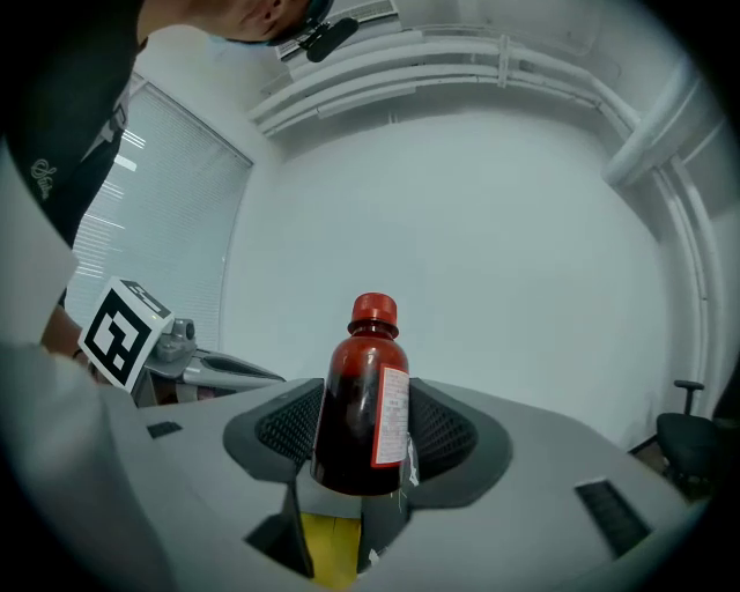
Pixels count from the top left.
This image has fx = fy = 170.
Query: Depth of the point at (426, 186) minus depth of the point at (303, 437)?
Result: Roughly 851 millimetres
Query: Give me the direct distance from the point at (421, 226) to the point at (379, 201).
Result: Roughly 308 millimetres
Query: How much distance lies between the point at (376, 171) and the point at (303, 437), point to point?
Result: Roughly 1330 millimetres
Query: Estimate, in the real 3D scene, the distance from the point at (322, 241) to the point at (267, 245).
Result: Roughly 455 millimetres
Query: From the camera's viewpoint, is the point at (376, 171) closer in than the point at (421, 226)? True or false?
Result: False
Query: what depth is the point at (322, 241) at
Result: Roughly 1047 millimetres
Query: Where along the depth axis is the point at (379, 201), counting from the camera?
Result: Roughly 993 millimetres
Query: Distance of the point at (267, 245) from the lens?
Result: Roughly 1140 millimetres
